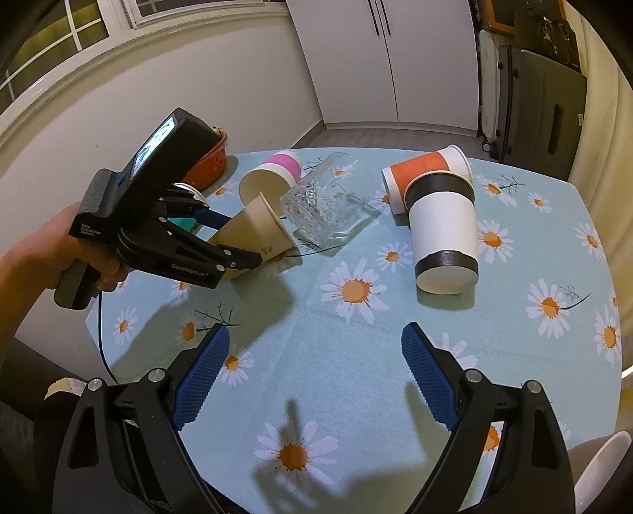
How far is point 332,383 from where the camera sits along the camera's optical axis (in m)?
0.18

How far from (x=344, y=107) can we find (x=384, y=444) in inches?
64.98

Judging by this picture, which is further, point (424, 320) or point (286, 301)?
point (286, 301)

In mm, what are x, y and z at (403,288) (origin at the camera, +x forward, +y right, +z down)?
(210, 82, 23)

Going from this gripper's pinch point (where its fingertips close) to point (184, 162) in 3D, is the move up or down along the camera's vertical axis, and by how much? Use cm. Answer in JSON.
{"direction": "up", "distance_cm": 9.9}

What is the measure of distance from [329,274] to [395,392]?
0.423 feet

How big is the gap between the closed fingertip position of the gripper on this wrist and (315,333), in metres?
0.08

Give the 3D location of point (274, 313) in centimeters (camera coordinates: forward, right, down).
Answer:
(23.0, -3.8, 4.9)

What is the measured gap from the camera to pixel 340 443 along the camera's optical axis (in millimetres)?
143

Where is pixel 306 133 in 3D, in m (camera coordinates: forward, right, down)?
(1.377, -0.045, -0.812)

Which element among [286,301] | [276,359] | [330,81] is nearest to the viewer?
[276,359]

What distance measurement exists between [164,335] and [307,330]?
0.599 feet

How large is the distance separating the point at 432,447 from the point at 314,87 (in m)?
1.71

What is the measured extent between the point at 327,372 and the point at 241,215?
0.557 ft

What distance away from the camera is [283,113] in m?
1.15

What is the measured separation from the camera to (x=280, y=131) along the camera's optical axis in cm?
117.0

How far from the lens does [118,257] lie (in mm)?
139

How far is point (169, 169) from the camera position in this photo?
0.406 ft

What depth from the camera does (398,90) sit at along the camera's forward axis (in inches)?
42.65

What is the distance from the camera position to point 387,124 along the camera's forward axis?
4.320ft

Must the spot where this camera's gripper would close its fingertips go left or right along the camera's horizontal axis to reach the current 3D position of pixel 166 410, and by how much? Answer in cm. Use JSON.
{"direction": "left", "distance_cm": 4.9}

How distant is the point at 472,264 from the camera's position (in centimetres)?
15.2

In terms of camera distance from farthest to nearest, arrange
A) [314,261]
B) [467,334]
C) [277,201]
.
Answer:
[277,201] → [314,261] → [467,334]

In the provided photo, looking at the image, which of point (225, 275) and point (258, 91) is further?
point (258, 91)

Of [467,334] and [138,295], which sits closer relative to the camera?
[467,334]

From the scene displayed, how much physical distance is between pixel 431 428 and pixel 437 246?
0.14 metres

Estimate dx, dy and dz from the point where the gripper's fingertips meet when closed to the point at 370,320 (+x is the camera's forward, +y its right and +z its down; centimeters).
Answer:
(7.2, 4.7, 1.3)
